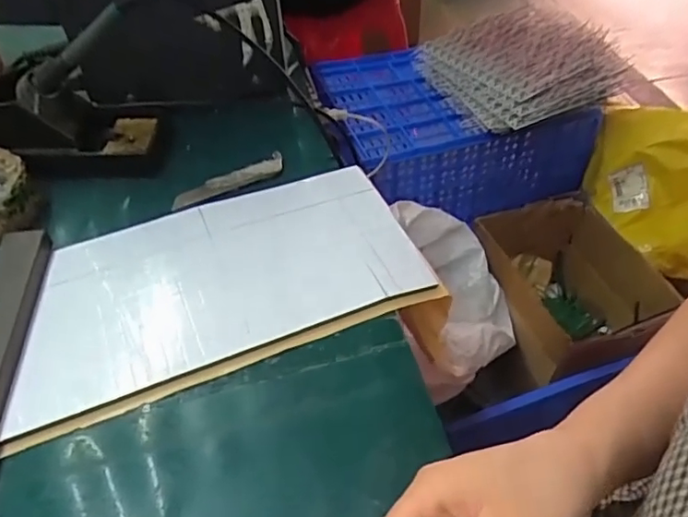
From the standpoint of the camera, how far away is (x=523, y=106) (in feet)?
3.44

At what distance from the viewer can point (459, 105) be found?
113.0 centimetres

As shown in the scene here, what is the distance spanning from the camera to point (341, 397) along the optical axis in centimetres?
37.0

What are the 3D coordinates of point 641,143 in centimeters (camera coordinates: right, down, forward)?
(59.3, -22.8, 110.2)

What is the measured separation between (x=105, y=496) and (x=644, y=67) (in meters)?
2.50

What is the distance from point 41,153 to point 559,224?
0.98 metres

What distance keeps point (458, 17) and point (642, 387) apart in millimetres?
2214

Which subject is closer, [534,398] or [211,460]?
[211,460]

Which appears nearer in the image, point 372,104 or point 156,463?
point 156,463

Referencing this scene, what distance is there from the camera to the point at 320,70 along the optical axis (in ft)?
3.80

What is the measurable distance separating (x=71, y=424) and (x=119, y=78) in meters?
0.32

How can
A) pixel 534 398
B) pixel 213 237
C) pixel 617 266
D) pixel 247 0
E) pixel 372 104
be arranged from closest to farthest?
pixel 213 237
pixel 247 0
pixel 534 398
pixel 617 266
pixel 372 104

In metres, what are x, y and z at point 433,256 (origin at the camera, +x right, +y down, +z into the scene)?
(0.163, -0.004, 1.017)

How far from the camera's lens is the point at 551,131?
3.769ft

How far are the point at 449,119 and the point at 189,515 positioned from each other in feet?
3.13

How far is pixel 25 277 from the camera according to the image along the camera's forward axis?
0.44m

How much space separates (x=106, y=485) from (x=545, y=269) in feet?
3.52

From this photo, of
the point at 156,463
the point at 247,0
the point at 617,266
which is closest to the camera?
the point at 156,463

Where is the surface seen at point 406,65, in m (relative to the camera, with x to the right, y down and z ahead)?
(0.135, -0.408, 1.222)

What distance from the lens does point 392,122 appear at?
3.747 feet

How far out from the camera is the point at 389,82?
47.98 inches

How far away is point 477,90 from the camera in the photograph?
44.14 inches

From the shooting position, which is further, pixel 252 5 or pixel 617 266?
pixel 617 266
